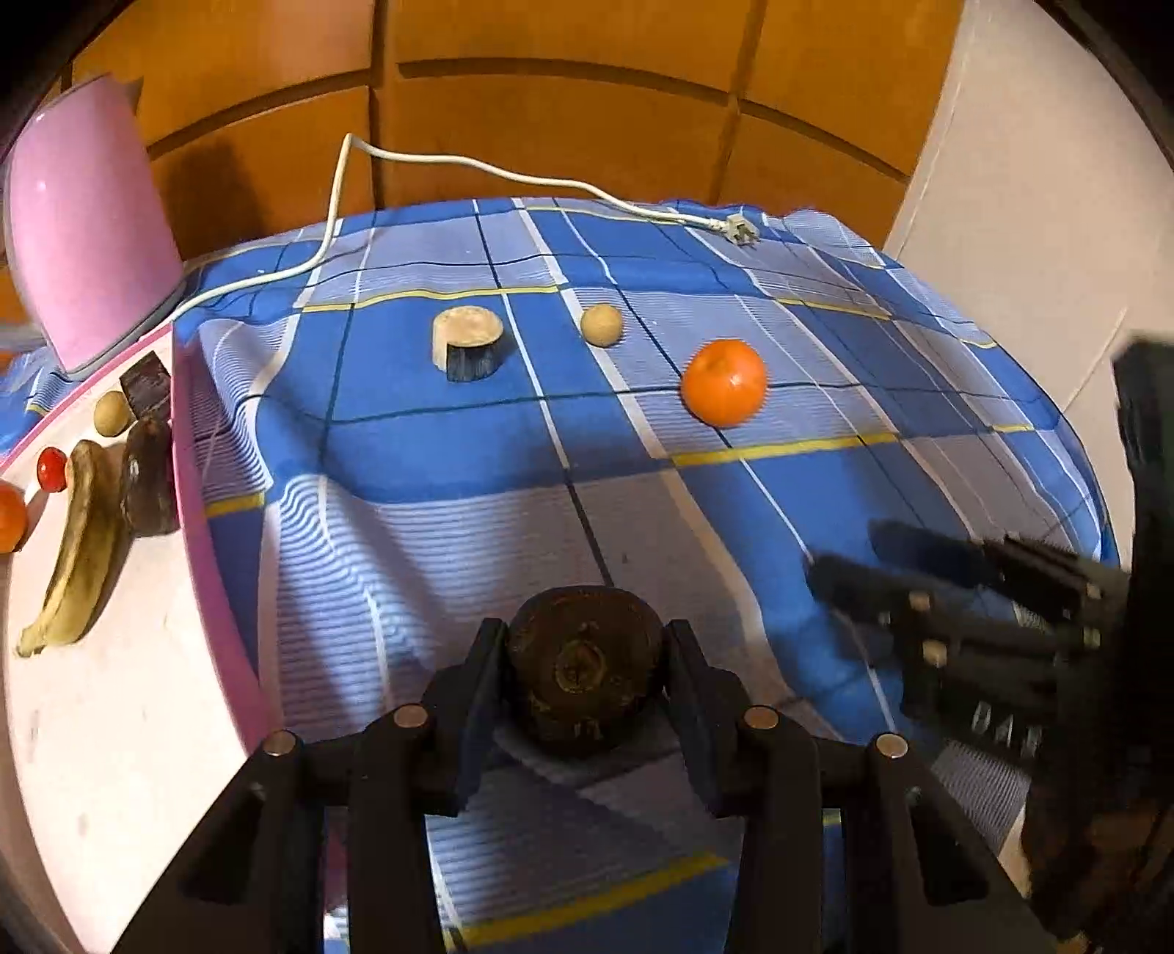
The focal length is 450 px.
Against the orange near (723, 382), in depth from the camera, the dark brown round fruit near (585, 667) is closer.
Camera depth of the pale round fruit near (601, 326) relative to the dark brown round fruit near (585, 667): farther.
Considering only the image's vertical axis, the way the pale round fruit near (601, 326) lies from the dark brown round fruit near (585, 667) is up.
Vertical direction of the orange near (723, 382) from the dark brown round fruit near (585, 667) in the frame: up
